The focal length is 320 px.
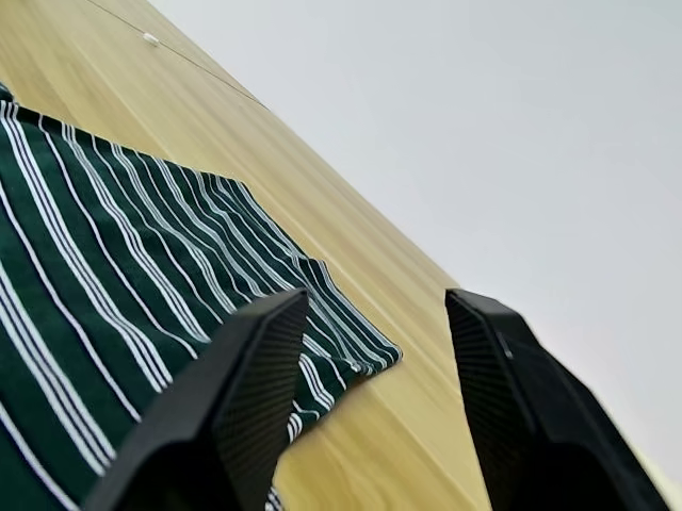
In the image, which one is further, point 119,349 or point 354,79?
point 354,79

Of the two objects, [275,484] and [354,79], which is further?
[354,79]

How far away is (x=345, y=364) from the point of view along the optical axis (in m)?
0.251

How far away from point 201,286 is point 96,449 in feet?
0.359

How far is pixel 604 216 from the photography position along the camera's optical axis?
521 mm

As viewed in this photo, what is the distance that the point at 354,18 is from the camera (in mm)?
628

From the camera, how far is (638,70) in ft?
1.570

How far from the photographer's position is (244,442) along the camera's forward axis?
0.205 ft

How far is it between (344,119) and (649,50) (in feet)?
1.644

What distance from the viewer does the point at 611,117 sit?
0.505 meters

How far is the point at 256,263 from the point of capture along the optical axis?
28.9cm

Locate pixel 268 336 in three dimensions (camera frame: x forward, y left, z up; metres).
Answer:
(0.071, 0.017, -0.014)

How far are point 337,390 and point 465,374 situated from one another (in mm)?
160

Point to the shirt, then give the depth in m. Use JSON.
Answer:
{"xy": [97, 266], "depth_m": 0.179}

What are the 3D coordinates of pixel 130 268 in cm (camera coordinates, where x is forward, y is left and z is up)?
(19.2, 12.7, 0.3)

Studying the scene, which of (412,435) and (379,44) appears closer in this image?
(412,435)

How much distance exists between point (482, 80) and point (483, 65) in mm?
24

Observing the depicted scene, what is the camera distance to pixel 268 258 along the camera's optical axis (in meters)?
0.308
